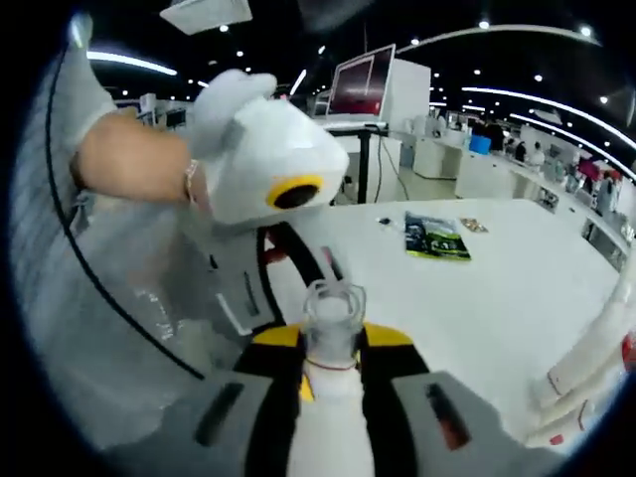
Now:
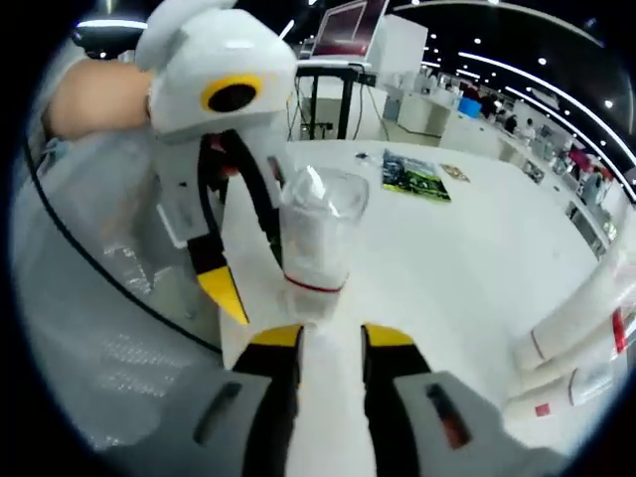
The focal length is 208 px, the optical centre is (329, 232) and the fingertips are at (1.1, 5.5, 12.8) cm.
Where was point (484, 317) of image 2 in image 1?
[504, 365]
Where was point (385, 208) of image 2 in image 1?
[409, 275]
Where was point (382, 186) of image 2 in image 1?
[405, 252]
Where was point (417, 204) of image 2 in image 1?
[440, 268]
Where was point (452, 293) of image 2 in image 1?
[475, 350]
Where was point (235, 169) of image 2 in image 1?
[282, 254]
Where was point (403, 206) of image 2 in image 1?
[427, 272]
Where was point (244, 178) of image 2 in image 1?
[296, 264]
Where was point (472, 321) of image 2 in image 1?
[493, 370]
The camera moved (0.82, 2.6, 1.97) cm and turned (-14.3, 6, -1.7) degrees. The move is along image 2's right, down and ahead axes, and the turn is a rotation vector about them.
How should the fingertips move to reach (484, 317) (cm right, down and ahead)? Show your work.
In image 1: (504, 365)
Lens distortion: too large to triangulate
Depth by eye ≈ 15.8 cm
Right of the camera ≈ 16.1 cm
Down from the camera ≈ 8.8 cm
From the fingertips = (right, down, depth) - fingertips = (16.1, 8.8, 15.8) - (1.1, 5.5, 12.8) = (15.0, 3.3, 3.0) cm
Would the fingertips close on that exact spot? no
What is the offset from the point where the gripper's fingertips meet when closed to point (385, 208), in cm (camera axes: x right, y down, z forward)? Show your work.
In image 1: (409, 275)
Lens distortion: too large to triangulate
Depth by eye ≈ 26.4 cm
Right of the camera ≈ 7.2 cm
Down from the camera ≈ -3.2 cm
From the fingertips = (right, down, depth) - fingertips = (7.2, -3.2, 26.4) - (1.1, 5.5, 12.8) = (6.1, -8.7, 13.6) cm
Would the fingertips close on that exact spot? no
